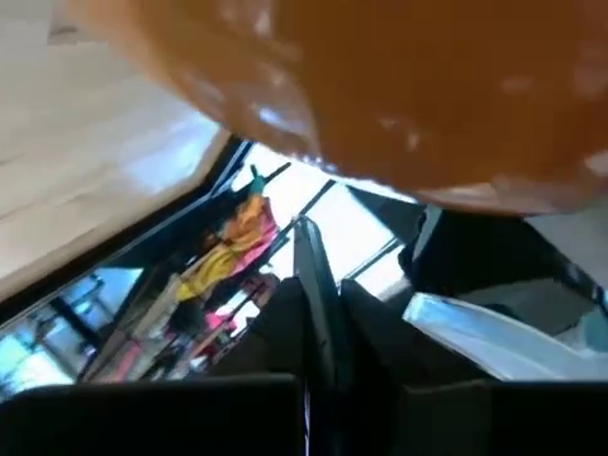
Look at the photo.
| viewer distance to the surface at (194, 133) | 503 mm |
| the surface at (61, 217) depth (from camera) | 389 mm |
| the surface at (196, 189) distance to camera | 688 mm |
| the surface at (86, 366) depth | 1465 mm |
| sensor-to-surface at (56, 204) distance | 362 mm |
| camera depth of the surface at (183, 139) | 487 mm |
